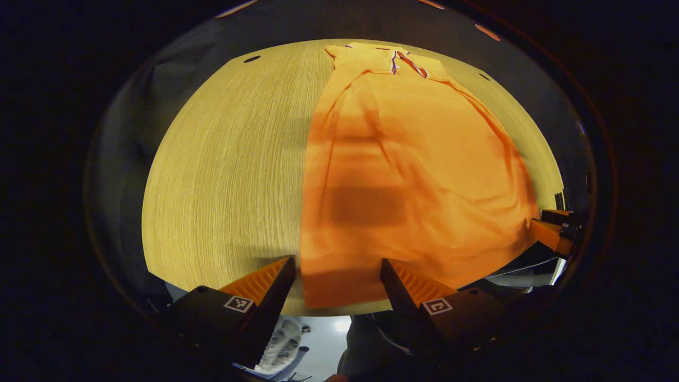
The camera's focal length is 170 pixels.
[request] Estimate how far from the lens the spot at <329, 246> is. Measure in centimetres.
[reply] 15.1 cm.
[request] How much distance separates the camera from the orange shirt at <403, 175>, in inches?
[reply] 6.7 in.
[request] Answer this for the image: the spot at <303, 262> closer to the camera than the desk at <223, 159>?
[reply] Yep.
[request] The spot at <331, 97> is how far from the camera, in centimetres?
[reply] 20.8 cm.
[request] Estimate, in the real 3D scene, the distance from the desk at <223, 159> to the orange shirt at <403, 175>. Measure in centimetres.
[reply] 22.7 cm.
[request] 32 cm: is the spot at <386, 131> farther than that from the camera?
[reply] Nope.
